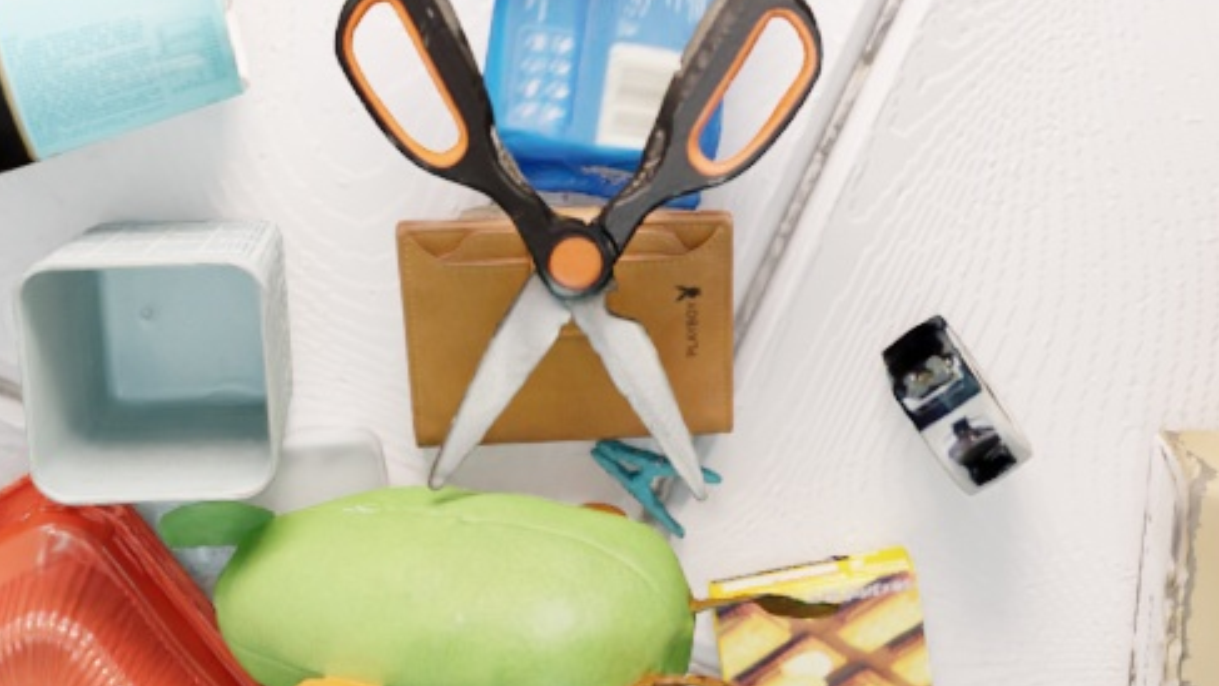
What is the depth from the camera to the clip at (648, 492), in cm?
94.8
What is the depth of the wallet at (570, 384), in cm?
90.7
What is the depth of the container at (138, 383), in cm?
87.3
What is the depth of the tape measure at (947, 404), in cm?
91.6
